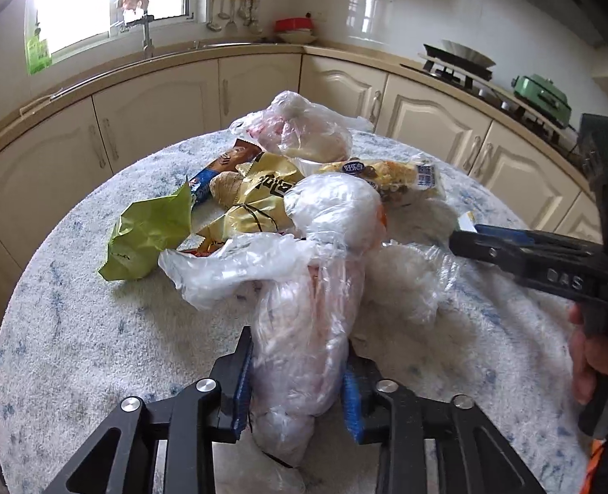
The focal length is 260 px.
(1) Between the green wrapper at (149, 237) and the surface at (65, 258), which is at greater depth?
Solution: the surface at (65, 258)
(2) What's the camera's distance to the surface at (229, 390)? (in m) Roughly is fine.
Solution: around 0.07 metres
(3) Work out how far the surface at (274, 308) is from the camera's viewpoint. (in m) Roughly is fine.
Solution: around 0.09 metres
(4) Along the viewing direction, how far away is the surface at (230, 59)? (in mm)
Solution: around 696 millimetres
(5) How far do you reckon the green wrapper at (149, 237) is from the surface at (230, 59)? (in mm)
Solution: around 861 millimetres
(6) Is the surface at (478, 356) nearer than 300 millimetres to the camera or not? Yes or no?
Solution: yes
